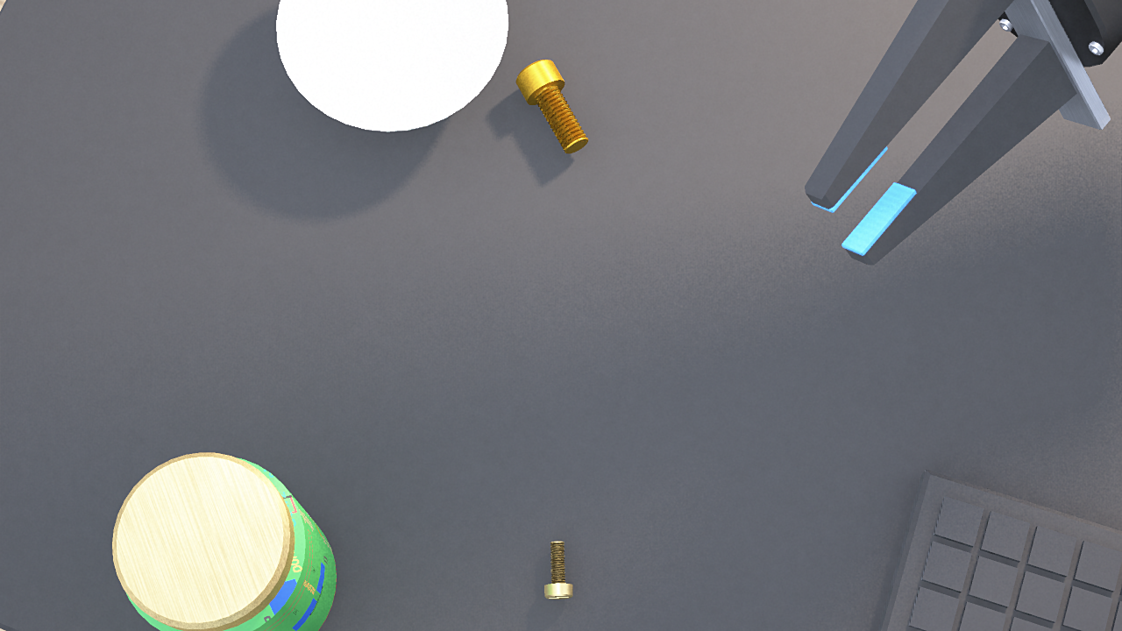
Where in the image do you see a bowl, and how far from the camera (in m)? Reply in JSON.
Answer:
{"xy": [391, 57], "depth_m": 0.794}

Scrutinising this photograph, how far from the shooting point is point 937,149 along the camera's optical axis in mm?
594

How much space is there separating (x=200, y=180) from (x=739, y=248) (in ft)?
0.772

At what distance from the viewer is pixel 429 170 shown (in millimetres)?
783

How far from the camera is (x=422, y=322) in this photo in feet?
2.506

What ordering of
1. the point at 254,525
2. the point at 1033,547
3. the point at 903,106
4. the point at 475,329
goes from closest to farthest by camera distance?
1. the point at 903,106
2. the point at 254,525
3. the point at 1033,547
4. the point at 475,329

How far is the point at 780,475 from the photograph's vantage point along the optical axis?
0.743 m

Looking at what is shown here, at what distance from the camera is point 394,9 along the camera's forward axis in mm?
801

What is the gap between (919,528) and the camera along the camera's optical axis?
72.2 cm

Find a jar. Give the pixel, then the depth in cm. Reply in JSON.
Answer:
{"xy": [222, 549], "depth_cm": 62.7}

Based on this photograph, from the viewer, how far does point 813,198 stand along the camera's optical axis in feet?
1.871

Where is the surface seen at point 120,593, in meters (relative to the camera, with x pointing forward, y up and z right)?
(0.733, -0.113, -0.179)

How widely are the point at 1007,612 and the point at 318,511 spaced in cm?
28.0

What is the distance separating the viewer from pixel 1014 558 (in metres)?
0.715

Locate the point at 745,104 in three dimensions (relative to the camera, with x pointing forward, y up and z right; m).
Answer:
(0.790, 0.092, 0.081)

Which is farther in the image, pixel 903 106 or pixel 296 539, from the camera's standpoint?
pixel 296 539

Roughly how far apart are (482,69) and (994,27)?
22.8 cm

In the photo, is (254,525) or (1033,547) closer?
(254,525)

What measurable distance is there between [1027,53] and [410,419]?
0.972 ft
